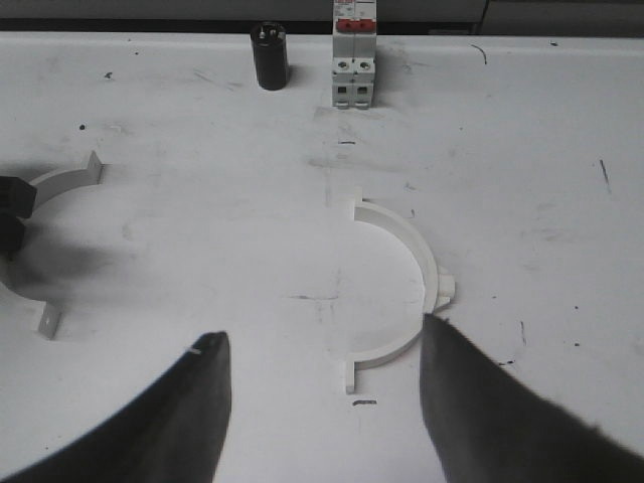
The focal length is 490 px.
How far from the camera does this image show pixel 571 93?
44.9cm

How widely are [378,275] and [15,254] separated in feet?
0.90

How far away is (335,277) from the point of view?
365 mm

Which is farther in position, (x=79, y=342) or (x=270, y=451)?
(x=79, y=342)

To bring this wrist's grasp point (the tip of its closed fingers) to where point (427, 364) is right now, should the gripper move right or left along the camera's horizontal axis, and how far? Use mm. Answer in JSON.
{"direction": "right", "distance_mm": 21}

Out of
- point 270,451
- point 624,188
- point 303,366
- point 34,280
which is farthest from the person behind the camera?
point 624,188

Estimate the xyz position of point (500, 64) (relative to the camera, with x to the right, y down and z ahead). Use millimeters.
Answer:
(171, -155, 469)

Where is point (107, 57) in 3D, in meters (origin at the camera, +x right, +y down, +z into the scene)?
(-0.205, -0.166, 0.484)

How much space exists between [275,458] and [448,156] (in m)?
0.27

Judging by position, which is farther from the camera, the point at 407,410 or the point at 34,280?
the point at 34,280

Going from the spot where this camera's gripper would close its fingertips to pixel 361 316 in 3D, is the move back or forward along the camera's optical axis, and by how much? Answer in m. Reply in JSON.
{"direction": "forward", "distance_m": 0.233}

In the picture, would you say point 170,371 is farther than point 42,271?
No

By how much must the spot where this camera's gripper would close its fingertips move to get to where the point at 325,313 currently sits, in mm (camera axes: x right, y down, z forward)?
(2, 27, 235)

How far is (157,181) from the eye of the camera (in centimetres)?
41.0

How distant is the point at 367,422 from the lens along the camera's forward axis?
315 mm

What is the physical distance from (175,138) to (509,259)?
0.29 m

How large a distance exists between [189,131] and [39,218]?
0.14 m

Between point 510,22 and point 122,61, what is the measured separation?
1.239ft

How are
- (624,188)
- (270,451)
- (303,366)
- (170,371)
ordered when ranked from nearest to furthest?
(170,371)
(270,451)
(303,366)
(624,188)

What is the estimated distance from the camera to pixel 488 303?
0.35 m

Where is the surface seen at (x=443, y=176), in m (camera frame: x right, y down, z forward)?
(0.102, -0.044, 0.407)

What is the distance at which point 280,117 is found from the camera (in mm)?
442

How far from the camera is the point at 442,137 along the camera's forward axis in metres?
0.43

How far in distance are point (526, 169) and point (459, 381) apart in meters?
0.36

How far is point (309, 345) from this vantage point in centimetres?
34.0

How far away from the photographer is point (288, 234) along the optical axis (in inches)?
15.08

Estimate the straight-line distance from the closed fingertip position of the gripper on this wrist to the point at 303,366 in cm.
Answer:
22.4
